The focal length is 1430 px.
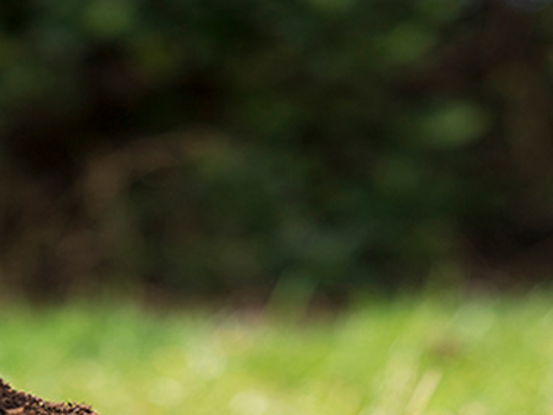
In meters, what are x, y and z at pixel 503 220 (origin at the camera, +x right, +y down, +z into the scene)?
(0.79, 0.05, 5.05)

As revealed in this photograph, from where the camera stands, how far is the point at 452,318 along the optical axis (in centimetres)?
337

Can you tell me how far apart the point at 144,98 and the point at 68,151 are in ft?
1.23

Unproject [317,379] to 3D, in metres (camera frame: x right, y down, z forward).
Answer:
(0.08, 0.33, 2.75)

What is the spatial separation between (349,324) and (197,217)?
3.50 feet

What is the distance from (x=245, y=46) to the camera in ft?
13.7

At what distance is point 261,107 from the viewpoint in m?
4.28

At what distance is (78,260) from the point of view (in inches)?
179

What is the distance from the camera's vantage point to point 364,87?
4334 millimetres

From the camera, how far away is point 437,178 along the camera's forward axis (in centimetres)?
451

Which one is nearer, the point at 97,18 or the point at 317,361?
the point at 317,361

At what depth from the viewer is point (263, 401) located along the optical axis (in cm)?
242

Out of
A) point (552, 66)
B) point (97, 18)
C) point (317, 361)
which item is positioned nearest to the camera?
point (317, 361)

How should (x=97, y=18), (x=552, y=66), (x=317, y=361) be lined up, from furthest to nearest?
1. (x=552, y=66)
2. (x=97, y=18)
3. (x=317, y=361)

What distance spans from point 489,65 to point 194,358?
2405 mm

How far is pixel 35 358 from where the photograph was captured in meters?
3.02

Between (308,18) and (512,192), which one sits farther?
(512,192)

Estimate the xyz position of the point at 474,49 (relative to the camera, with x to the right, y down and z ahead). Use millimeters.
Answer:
(691, -555, 5056)

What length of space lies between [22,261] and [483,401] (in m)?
2.56

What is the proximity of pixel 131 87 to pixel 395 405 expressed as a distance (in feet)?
7.93

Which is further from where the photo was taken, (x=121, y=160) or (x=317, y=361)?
(x=121, y=160)

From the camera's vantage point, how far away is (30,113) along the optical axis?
4415 mm

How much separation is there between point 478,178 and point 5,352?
222cm
